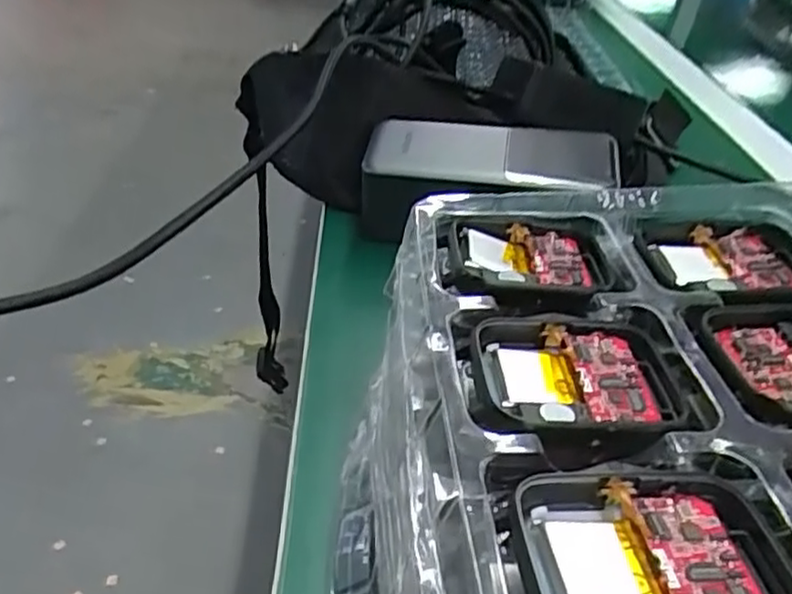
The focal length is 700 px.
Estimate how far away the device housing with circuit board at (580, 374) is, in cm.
15.8
